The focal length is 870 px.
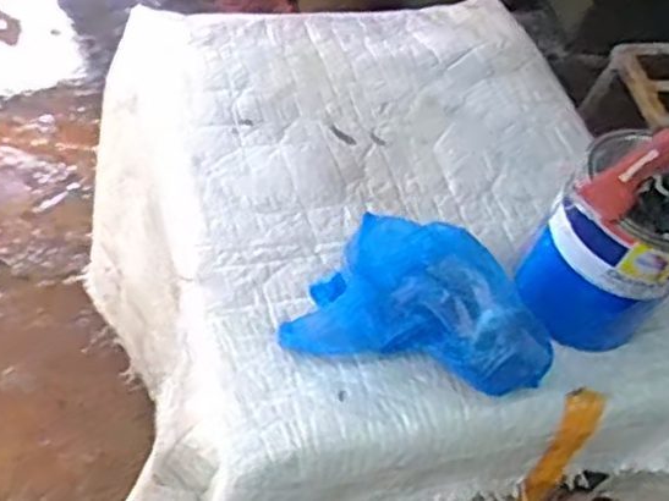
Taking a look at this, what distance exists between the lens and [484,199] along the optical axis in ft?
3.747

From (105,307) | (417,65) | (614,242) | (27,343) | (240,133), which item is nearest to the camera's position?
(614,242)

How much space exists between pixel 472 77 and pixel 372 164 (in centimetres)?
23.7

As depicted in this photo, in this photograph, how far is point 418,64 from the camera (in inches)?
50.45

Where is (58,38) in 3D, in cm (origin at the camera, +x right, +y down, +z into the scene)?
(-74.6, -57.3, 235.7)

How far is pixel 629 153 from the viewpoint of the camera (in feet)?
3.023

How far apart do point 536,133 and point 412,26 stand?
31.1cm

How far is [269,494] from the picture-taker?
905mm

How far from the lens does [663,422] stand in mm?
1018

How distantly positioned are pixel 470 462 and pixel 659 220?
339 millimetres

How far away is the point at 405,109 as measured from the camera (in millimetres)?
1199

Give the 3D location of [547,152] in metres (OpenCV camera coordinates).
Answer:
(0.294, -0.136, 1.207)

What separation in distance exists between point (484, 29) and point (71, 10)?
1.482 meters

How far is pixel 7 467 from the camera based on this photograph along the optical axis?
1.582 metres

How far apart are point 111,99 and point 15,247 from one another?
71.9 cm

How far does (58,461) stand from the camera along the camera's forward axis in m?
1.596

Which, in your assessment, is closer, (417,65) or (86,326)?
(417,65)

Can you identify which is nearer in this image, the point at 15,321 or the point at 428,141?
the point at 428,141

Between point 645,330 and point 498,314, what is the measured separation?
0.866 ft

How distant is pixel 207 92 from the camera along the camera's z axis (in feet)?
3.823

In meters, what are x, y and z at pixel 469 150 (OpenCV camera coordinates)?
(0.181, -0.134, 1.171)

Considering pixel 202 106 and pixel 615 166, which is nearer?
pixel 615 166

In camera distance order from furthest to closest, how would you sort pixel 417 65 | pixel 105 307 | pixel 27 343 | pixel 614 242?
pixel 27 343, pixel 105 307, pixel 417 65, pixel 614 242
